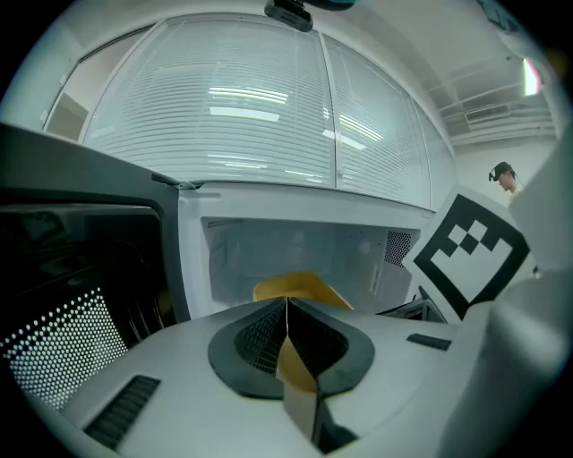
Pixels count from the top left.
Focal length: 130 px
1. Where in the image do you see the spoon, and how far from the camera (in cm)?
I don't see the spoon anywhere in the frame.
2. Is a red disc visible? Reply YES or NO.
NO
